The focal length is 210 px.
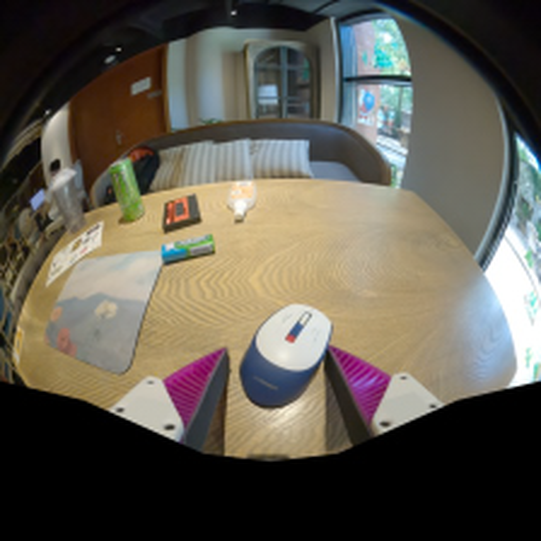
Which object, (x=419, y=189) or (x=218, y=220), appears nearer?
(x=218, y=220)

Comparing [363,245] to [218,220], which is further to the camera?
[218,220]

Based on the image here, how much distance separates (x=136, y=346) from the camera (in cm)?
20.2

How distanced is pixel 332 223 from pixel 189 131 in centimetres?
140.0

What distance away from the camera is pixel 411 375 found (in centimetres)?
16.7

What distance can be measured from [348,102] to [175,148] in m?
1.730

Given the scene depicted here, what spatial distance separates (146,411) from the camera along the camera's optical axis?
6.5cm

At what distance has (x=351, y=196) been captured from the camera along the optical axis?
0.455 meters

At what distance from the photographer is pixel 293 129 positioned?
45.45 inches

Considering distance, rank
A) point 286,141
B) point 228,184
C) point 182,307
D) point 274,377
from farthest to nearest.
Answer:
point 286,141
point 228,184
point 182,307
point 274,377

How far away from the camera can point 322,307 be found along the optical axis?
0.788 ft

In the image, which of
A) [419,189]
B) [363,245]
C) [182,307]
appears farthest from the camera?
[419,189]

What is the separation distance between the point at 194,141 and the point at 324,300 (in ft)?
4.864

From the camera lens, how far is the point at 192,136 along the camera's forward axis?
120.1cm

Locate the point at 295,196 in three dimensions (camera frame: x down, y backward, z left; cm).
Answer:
(-16.1, -44.6, -5.5)

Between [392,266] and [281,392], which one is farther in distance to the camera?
[392,266]

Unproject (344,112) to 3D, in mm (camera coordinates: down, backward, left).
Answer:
(-1637, -1627, -761)

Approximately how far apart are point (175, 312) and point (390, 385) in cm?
23.7

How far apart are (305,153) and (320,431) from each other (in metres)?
1.291

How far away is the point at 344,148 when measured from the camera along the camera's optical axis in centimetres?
115.0

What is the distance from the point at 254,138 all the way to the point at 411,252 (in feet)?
4.176

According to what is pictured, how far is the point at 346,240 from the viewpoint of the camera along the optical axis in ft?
1.089

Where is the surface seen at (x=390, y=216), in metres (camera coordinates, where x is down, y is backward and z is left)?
(-0.117, -0.397, -0.259)
